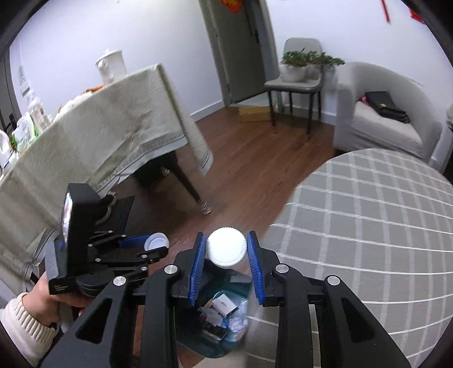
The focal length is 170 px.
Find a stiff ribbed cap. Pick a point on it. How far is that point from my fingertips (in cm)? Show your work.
Where the fingertips would meet: pixel (227, 238), depth ≈ 12.9 cm
Stiff ribbed cap: pixel (226, 246), depth ≈ 12.2 cm
Forward = object depth - fingertip depth = 12.2 - 12.9 = -0.7 cm
Right of the fingertips ≈ -0.1 cm
Down from the fingertips ≈ 0.4 cm
Total distance = sqrt(forward^2 + right^2 + down^2) = sqrt((-0.7)^2 + (-0.1)^2 + 0.4^2) = 0.8 cm
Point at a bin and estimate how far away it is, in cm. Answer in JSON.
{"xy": [215, 320], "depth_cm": 48.5}
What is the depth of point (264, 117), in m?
1.56
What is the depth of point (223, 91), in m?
2.06
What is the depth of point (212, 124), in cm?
176.5
